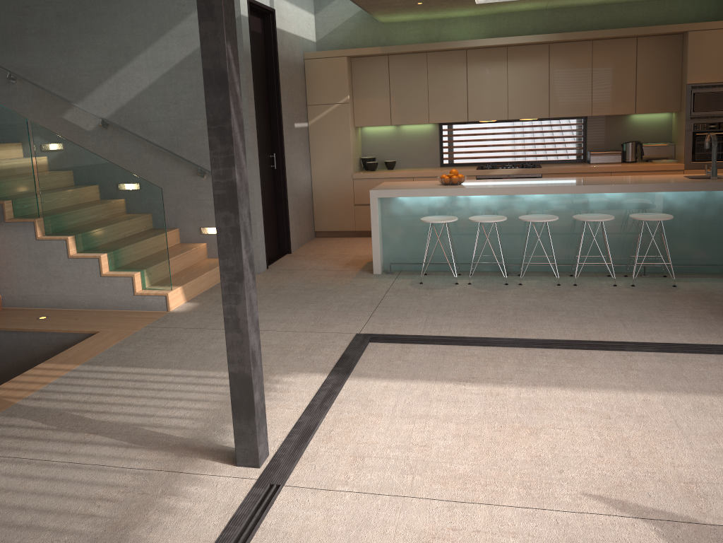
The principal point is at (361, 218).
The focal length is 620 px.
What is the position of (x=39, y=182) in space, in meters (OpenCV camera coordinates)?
(-3.01, -0.34, 5.84)

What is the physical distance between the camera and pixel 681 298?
5.29m

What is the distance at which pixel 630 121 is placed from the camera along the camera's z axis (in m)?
8.30

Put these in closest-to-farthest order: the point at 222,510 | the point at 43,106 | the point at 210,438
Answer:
1. the point at 222,510
2. the point at 210,438
3. the point at 43,106

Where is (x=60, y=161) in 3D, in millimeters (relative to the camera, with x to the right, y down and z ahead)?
(-2775, -529, 5750)

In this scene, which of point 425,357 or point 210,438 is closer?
point 210,438

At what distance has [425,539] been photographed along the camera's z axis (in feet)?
8.08

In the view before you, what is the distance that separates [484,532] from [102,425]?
7.22ft

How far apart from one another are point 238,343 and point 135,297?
3175 millimetres

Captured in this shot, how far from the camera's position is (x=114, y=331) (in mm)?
5170

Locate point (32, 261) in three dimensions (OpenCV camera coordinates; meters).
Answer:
(-3.11, 0.40, 5.90)

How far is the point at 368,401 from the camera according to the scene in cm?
369

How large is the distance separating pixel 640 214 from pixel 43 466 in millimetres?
5220

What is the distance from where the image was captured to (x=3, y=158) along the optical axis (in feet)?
19.3

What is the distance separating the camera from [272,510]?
8.87 ft

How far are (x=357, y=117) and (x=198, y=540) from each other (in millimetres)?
6804

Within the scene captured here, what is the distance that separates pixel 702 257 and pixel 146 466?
5346mm

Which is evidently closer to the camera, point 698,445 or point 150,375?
point 698,445

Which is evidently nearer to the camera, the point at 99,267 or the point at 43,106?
the point at 99,267

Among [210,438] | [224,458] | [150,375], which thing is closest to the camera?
[224,458]

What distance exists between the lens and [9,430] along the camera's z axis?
3507mm

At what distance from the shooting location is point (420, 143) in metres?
8.97

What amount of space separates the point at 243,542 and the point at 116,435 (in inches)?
49.7
